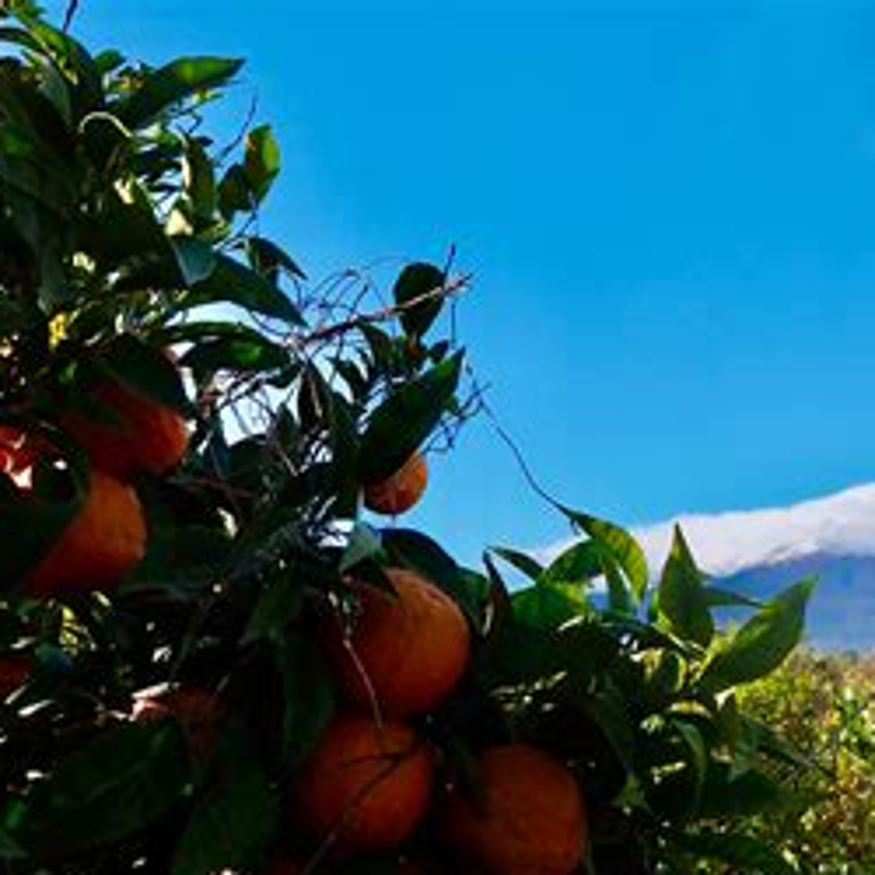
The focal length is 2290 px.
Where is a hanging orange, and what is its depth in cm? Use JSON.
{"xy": [362, 785], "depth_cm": 116.7}
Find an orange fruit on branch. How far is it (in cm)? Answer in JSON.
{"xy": [519, 820], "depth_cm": 119.9}
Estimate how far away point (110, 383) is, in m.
1.239
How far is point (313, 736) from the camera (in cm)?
114.8
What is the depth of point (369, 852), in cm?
119.7
